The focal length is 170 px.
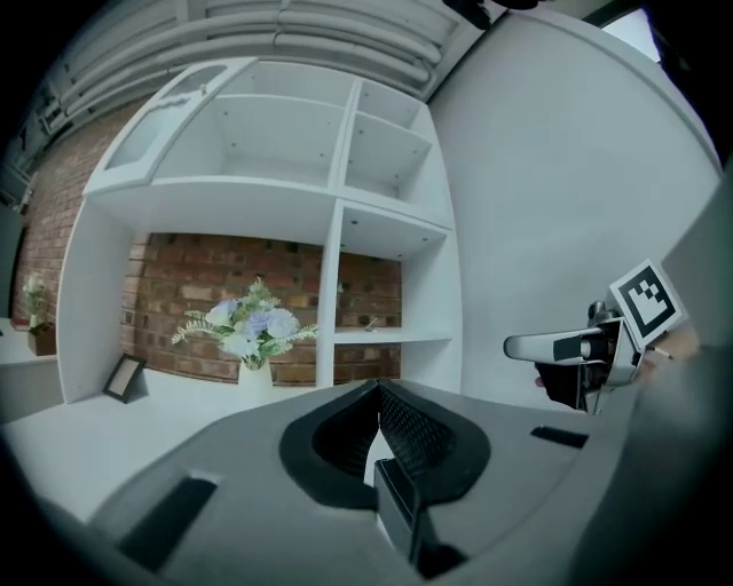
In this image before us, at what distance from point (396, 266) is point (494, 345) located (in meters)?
0.479

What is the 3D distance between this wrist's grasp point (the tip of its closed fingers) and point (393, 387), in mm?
18

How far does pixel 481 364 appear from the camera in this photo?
58.6 cm

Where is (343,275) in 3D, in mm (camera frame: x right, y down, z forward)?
(-90, -62, 579)

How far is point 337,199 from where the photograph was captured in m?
0.290

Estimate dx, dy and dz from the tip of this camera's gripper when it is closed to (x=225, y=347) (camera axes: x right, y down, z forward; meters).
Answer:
(-0.235, 0.031, 0.109)

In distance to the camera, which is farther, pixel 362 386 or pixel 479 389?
pixel 479 389

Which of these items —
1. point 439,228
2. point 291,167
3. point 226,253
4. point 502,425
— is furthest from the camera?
point 291,167

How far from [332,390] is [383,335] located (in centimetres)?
20.2

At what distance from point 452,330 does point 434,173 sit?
43.9 cm

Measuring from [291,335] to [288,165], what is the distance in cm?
58.7

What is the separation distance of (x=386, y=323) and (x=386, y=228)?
354 millimetres

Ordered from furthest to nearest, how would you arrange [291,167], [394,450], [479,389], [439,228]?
1. [479,389]
2. [291,167]
3. [439,228]
4. [394,450]

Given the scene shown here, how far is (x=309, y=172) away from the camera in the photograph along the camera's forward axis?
51.9 centimetres

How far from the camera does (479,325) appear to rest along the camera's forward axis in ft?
2.037

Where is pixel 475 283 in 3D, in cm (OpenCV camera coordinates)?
(44.2, -4.3, 65.6)

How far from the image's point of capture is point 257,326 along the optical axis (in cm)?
24.8

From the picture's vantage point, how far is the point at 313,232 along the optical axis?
42.4 centimetres

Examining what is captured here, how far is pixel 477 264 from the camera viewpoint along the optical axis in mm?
655

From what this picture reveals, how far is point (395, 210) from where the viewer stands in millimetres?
329

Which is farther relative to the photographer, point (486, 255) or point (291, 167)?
point (486, 255)

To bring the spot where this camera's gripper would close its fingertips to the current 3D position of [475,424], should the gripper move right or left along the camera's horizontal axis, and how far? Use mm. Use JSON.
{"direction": "right", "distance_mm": 33}

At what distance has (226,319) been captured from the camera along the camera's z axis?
0.238 m

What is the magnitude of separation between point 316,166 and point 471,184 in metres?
0.688

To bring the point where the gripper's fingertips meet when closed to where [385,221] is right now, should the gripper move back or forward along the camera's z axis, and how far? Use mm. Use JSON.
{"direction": "forward", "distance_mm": 231}

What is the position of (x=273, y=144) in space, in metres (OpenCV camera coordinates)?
(-0.312, -0.482, 0.413)

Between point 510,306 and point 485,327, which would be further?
point 485,327
